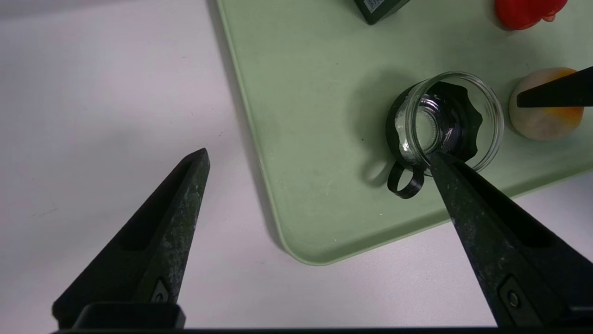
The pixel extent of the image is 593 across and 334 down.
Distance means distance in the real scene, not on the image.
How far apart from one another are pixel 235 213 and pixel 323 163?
80 mm

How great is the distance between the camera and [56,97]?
0.664ft

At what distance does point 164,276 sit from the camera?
77 millimetres

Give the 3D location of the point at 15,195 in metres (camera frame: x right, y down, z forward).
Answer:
(-0.189, 0.018, 0.199)

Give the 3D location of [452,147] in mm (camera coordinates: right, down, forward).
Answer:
(131, -18, 249)

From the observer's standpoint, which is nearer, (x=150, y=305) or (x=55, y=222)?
(x=150, y=305)

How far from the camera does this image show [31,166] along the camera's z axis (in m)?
0.20

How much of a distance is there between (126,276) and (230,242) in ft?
0.55

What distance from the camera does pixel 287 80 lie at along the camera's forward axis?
23.4cm

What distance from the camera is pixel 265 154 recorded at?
0.23 m

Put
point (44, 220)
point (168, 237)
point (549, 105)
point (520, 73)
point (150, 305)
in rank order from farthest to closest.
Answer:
1. point (520, 73)
2. point (549, 105)
3. point (44, 220)
4. point (168, 237)
5. point (150, 305)

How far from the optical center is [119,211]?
0.21 meters

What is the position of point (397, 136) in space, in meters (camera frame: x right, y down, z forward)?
(0.076, -0.025, 0.224)

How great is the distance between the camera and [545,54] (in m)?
0.29

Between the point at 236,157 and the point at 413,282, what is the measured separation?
18.9 cm

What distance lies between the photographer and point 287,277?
0.788ft

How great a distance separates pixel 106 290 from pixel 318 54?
0.22 meters

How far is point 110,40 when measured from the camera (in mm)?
209

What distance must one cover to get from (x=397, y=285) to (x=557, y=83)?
0.656 feet

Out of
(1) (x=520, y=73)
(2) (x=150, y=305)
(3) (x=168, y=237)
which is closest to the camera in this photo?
(2) (x=150, y=305)

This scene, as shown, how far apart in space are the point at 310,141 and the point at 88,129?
0.526 feet

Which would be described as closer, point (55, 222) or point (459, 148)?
point (55, 222)

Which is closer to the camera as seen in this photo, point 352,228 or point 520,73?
point 352,228
